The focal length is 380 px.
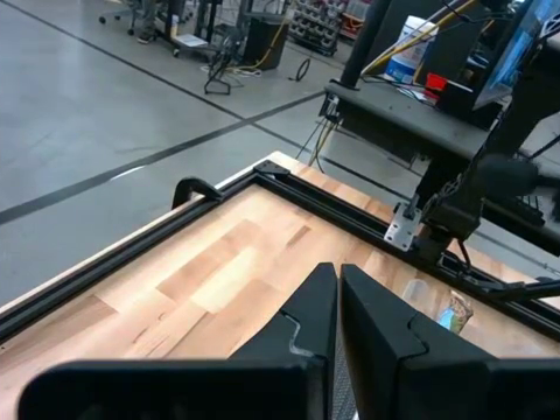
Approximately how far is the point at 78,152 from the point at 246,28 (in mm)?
2413

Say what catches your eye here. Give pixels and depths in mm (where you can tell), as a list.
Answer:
- black frame rail [275, 181]: 773 mm
- tan bar [457, 314]

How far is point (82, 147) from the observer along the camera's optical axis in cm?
222.1

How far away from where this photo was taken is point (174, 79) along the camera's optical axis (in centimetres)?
342.2

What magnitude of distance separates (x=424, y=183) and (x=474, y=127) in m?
0.300

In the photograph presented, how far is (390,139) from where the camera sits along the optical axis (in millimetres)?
976

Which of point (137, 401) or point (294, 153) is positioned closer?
point (137, 401)

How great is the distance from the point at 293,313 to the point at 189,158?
8.036ft

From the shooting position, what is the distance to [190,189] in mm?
660

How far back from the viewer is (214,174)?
2352 mm

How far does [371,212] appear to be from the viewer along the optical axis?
2.611 feet

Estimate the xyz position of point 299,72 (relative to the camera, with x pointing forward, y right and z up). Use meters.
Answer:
(4.604, 0.241, 1.669)

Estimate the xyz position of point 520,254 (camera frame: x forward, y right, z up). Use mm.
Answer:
(2443, 1632, -304)

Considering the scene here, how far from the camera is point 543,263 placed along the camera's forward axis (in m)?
2.444

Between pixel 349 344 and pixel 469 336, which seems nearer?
pixel 349 344

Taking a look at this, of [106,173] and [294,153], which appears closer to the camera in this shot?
[106,173]

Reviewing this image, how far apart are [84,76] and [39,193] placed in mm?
1548

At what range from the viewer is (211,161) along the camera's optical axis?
247.4 centimetres
